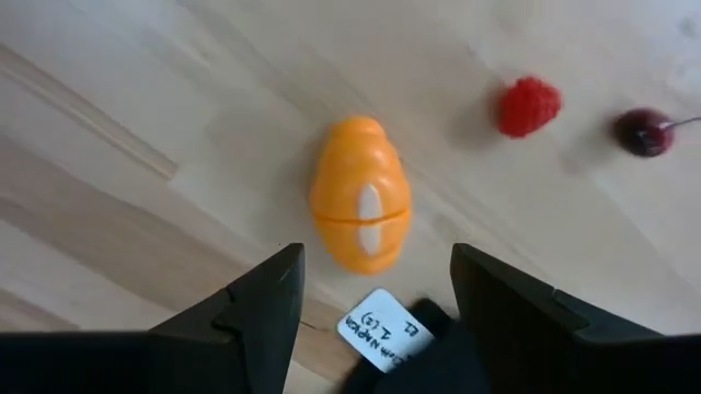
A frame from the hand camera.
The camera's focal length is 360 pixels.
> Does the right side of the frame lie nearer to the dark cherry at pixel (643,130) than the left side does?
yes
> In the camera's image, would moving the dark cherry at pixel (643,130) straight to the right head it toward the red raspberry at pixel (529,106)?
no
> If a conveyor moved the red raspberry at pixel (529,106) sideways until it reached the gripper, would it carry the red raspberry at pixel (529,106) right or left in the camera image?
left
